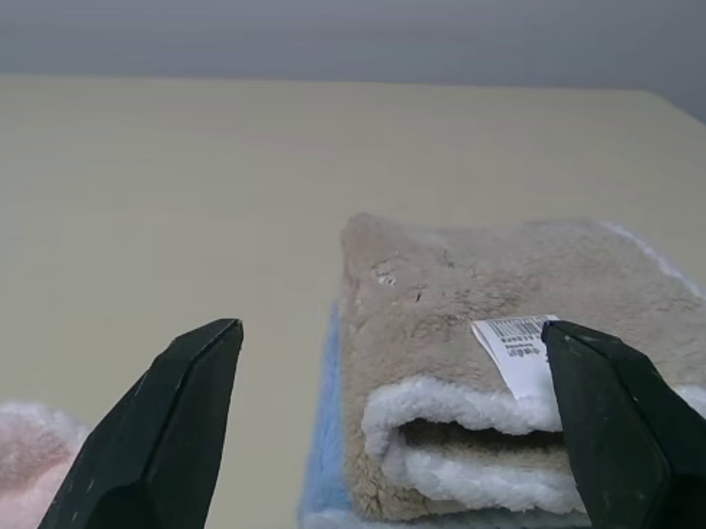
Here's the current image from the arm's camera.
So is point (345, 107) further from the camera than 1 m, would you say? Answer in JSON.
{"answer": false}
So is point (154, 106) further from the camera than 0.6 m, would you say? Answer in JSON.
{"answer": true}
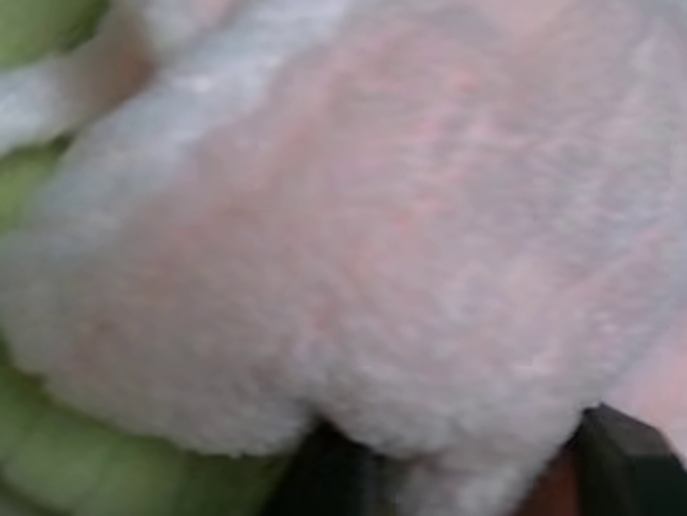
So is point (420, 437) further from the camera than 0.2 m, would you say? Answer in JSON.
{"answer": false}
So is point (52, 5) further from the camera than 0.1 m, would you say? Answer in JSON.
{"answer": true}
